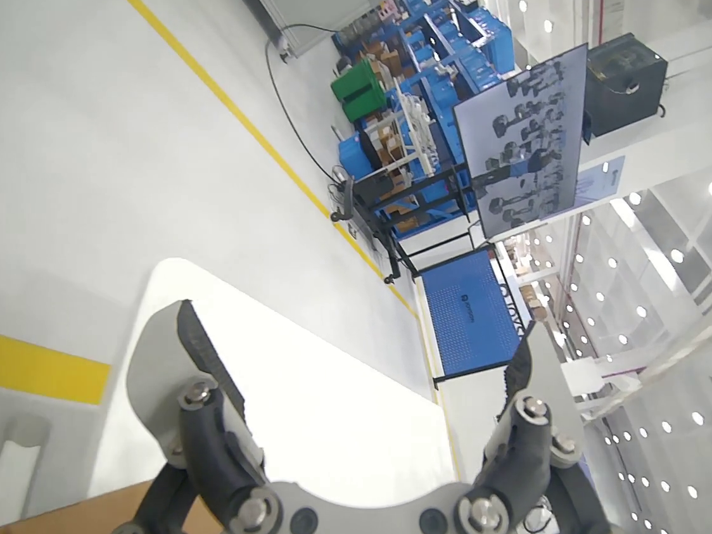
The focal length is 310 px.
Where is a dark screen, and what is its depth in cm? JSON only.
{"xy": [531, 142], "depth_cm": 206.6}
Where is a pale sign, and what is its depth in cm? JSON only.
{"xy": [600, 180], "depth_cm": 300.0}
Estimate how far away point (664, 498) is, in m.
4.958
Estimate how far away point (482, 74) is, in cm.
320.8
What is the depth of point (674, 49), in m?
2.570
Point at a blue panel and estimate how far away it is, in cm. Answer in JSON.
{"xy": [474, 315], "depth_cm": 375.8}
